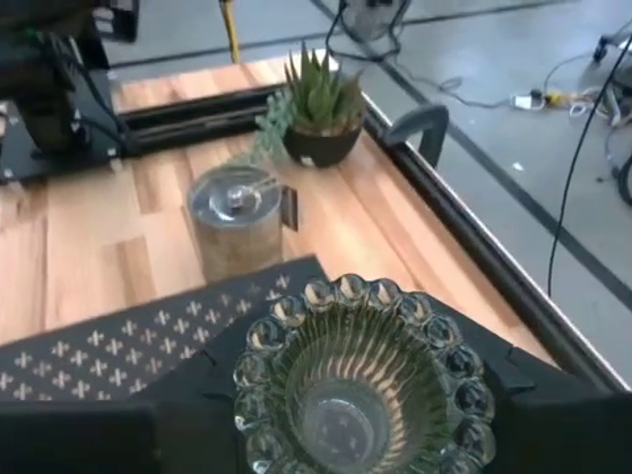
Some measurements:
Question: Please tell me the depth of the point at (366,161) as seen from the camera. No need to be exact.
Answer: 52 cm

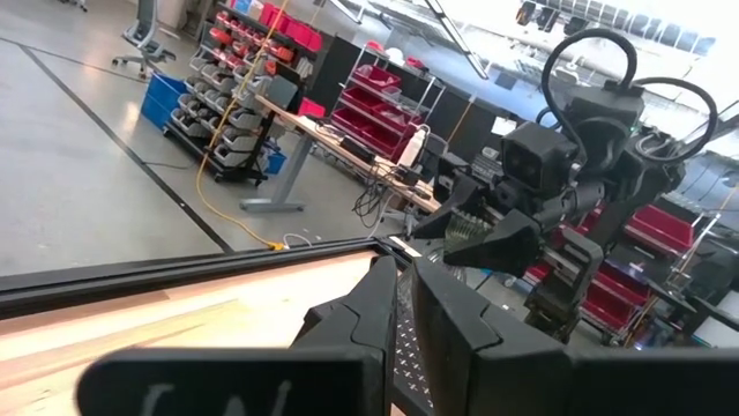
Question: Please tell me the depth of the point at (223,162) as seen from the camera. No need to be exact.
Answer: 308 cm

